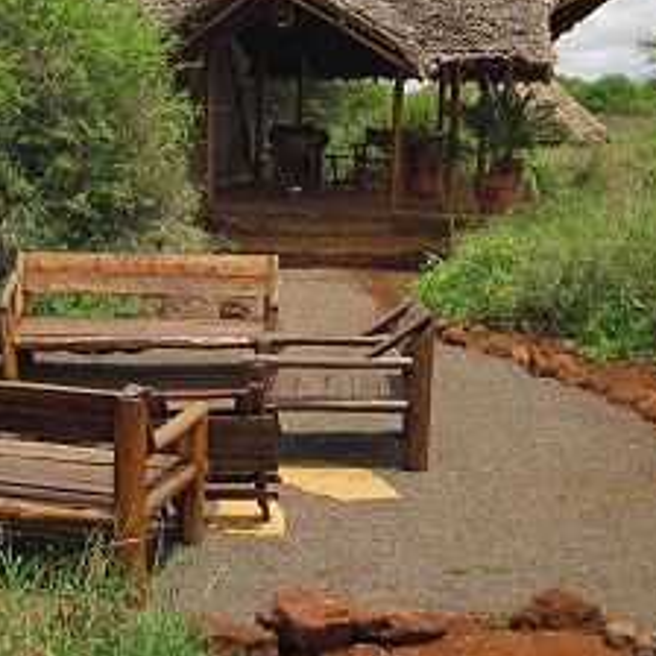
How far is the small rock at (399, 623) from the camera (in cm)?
475.6
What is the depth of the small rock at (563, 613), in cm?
491.0
